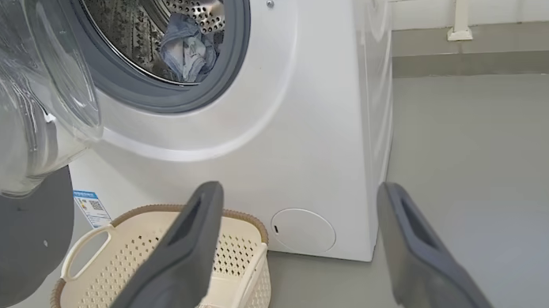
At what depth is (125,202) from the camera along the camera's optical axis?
2.315 ft

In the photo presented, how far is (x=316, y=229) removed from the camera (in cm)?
58.9

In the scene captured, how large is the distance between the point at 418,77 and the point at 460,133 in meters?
0.324

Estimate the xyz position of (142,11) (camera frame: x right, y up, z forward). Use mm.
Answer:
(-229, 248, 667)

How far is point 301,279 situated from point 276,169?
0.649 ft

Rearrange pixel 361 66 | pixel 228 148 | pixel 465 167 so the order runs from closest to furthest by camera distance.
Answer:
pixel 361 66 < pixel 228 148 < pixel 465 167

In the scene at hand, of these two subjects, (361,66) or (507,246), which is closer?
(361,66)

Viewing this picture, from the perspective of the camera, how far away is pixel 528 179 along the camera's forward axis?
2.317ft

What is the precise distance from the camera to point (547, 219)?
62.4 cm

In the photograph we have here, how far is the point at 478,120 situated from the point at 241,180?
24.68 inches

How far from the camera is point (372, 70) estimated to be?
0.506 metres

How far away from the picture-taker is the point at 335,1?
380 mm

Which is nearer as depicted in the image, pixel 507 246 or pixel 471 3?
pixel 507 246

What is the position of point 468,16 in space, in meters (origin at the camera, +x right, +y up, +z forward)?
(0.592, 0.422, 1.148)

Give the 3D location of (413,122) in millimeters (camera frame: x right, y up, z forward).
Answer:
(338, 77, 944)

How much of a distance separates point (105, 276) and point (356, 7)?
0.519m

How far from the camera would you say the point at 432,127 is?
0.910 meters

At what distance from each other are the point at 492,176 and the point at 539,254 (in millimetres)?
192

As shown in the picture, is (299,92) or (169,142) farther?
(169,142)

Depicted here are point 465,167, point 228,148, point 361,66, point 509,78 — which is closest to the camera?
point 361,66

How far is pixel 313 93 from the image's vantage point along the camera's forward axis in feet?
1.476

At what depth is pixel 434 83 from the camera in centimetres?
108.5

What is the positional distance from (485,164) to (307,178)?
1.452 feet
